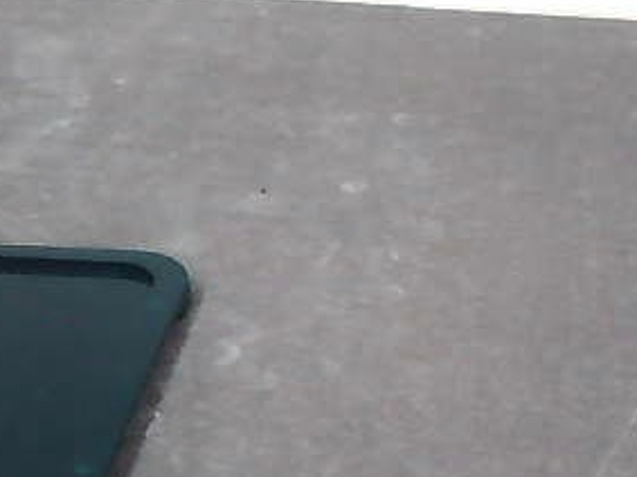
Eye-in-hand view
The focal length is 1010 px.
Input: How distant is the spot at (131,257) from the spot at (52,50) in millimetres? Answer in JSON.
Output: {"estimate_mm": 259}
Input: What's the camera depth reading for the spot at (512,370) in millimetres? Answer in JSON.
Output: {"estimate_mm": 343}
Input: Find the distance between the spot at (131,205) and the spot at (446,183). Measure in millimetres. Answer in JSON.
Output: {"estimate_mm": 141}
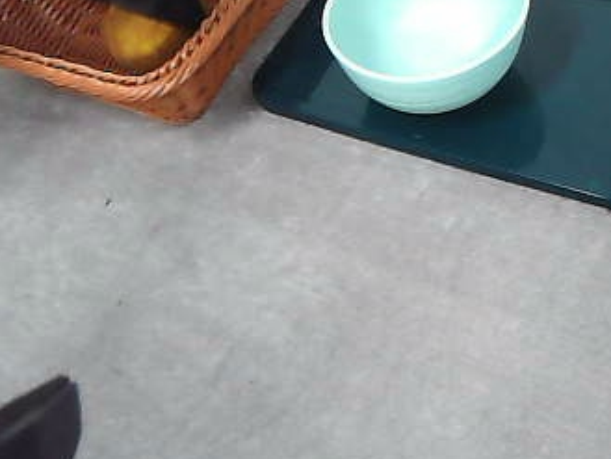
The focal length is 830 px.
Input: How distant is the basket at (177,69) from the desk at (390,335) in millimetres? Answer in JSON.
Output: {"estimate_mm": 199}
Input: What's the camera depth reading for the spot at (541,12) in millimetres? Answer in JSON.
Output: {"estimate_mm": 520}
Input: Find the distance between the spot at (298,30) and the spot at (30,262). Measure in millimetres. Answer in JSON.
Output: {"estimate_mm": 228}
